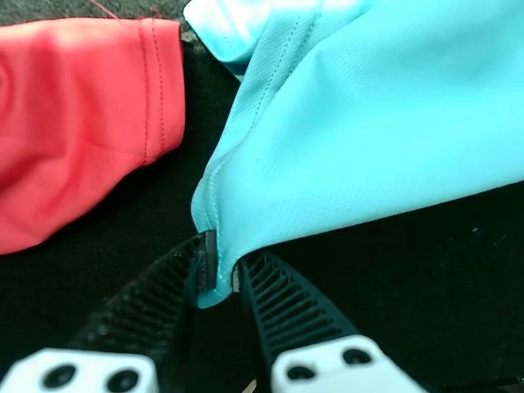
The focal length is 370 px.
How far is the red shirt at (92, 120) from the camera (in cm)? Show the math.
True size ≈ 8.8 cm
Edge pixels: (92, 18), (92, 207)
Apparent size = 207 - 18 = 189 px
Distance from the camera = focal length × true size / apparent size = 370 × 8.8 / 189 = 17.2 cm
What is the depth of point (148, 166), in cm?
19.6
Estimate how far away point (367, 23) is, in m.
0.154
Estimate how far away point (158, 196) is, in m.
0.202
